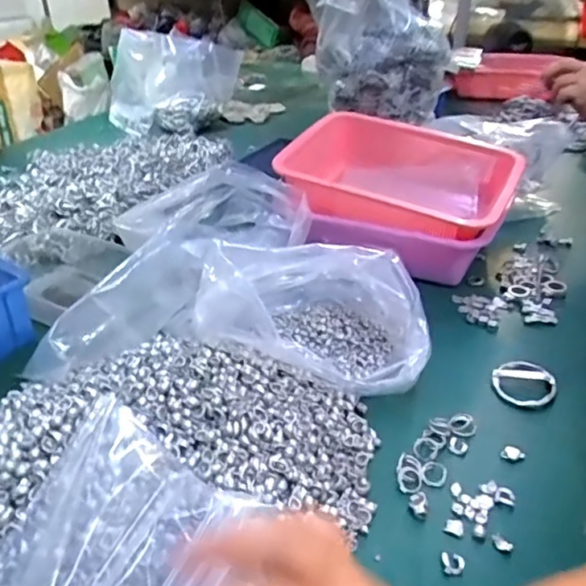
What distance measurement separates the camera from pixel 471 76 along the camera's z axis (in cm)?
120.8

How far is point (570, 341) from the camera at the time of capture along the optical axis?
61.7 cm

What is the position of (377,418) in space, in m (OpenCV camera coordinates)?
(0.080, 0.119, 0.539)

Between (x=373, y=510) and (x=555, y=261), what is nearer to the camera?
(x=373, y=510)

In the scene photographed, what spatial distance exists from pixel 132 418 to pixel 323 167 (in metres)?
0.54

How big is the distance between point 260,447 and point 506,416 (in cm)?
23.6

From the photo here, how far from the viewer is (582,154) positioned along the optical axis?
983 millimetres

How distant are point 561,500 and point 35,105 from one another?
2.71 m

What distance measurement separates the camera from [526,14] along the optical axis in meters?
1.61

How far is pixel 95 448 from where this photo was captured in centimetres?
43.9

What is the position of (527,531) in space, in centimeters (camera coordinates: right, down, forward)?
(17.8, 18.1, 43.1)

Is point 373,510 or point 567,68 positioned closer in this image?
point 373,510

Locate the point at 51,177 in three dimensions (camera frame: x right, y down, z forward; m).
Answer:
(-0.441, -0.211, 1.041)

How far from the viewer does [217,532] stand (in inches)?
10.17

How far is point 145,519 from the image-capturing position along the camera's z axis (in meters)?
0.41

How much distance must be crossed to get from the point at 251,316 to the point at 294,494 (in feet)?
0.57

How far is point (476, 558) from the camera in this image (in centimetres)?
41.7

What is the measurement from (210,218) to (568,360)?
502 mm

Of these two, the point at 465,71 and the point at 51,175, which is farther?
the point at 465,71

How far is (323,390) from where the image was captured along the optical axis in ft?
1.78

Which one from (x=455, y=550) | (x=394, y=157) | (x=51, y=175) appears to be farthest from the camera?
(x=51, y=175)

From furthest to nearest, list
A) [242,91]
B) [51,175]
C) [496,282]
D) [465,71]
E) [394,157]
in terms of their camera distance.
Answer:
[242,91] > [465,71] > [51,175] > [394,157] > [496,282]

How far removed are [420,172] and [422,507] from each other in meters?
0.52
